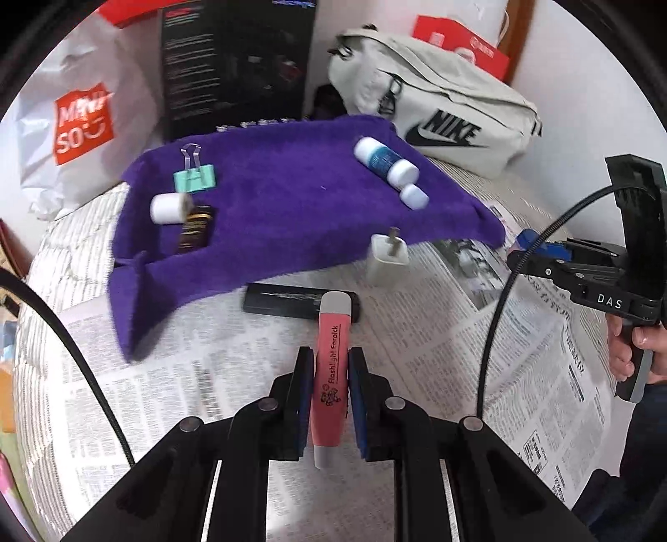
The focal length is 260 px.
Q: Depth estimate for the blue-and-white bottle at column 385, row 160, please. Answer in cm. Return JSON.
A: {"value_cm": 25.2}
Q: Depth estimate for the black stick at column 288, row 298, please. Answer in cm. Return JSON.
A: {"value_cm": 16.6}
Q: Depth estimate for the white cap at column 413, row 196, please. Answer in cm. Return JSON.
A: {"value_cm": 23.8}
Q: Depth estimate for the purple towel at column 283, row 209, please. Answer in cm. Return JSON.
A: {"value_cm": 22.4}
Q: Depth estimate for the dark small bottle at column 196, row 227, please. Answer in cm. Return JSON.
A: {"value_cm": 18.6}
